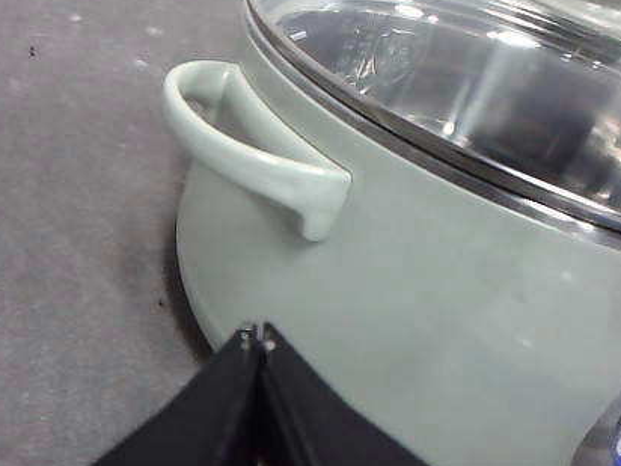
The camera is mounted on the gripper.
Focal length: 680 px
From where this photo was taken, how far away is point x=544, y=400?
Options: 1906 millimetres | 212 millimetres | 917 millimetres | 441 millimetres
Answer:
212 millimetres
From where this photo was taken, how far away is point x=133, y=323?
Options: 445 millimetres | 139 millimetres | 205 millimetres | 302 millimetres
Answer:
302 millimetres
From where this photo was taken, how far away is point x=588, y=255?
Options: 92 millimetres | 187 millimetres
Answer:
187 millimetres
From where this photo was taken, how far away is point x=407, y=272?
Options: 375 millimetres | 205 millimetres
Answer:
205 millimetres
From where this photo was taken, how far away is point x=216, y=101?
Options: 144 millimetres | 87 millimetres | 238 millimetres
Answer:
238 millimetres
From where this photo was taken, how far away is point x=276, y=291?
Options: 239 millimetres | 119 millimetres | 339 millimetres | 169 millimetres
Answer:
239 millimetres
